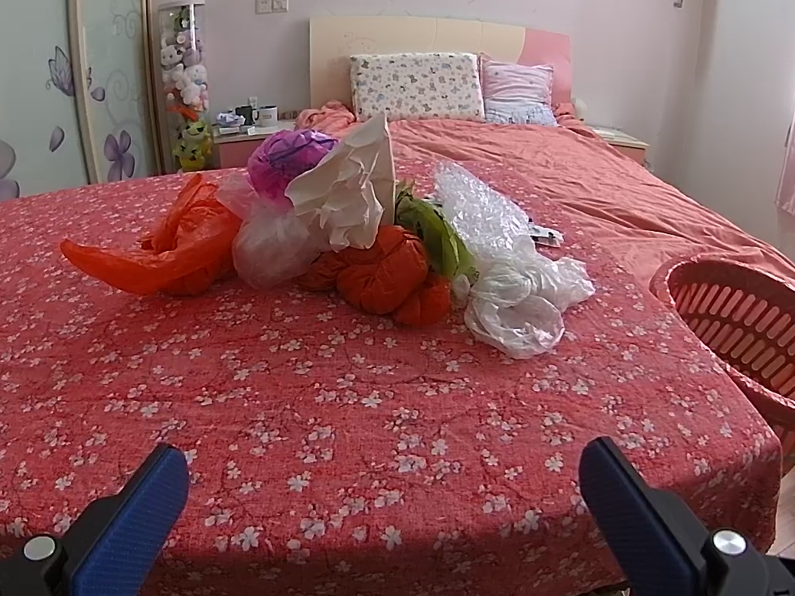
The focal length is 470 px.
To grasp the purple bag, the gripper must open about 6.2 cm.
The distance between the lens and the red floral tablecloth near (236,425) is 23.8 cm.
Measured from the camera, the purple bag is 32.6 cm away.
